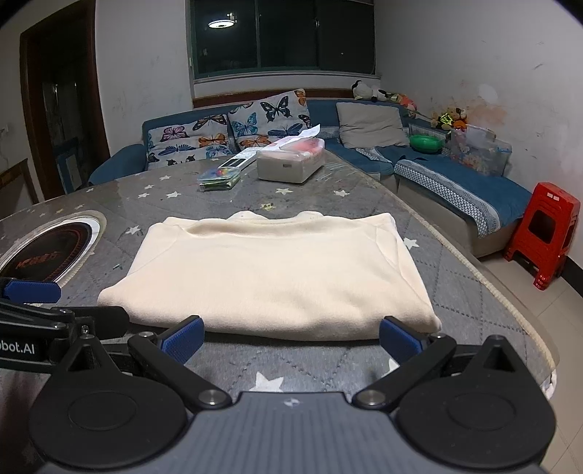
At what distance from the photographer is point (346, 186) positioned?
1.410 ft

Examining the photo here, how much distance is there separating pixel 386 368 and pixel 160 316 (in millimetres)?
168

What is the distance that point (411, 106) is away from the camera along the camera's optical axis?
2.139m

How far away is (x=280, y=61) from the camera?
2.358 m

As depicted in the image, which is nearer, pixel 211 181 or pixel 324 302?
pixel 324 302

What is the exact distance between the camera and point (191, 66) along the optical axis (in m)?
1.814

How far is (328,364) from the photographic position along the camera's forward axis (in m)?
0.172

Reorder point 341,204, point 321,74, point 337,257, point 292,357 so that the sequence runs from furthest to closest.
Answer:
point 321,74 > point 341,204 > point 337,257 > point 292,357

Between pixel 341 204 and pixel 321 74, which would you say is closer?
pixel 341 204

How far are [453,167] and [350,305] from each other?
1.798 m

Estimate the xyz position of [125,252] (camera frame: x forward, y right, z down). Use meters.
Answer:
(0.293, -0.208, 0.000)

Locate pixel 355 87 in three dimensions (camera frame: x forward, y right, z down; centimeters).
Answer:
(208.4, 58.5, -149.6)

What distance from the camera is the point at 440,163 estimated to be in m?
1.568

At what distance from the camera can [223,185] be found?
0.432m

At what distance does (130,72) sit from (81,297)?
86.15 inches

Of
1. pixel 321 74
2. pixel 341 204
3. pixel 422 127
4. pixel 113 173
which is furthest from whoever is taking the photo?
pixel 321 74

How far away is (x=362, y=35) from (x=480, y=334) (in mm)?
3435

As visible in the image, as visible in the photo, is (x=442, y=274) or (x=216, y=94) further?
(x=216, y=94)

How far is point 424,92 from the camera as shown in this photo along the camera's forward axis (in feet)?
6.579

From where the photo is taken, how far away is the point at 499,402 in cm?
4.2

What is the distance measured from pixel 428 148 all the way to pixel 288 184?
71.71 inches

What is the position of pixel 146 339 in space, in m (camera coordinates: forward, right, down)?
(0.084, -0.052, 0.031)

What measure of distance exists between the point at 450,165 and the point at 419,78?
118.6 centimetres
